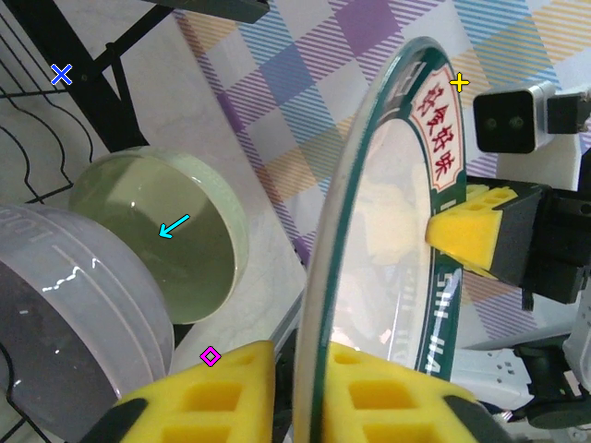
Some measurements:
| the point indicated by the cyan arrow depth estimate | 34.6 centimetres |
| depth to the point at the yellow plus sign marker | 61.9 centimetres |
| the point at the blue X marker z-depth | 36.1 centimetres |
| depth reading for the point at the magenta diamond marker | 42.6 centimetres |
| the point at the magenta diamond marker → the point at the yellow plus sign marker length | 58.6 centimetres |
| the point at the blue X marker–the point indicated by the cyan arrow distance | 19.4 centimetres |
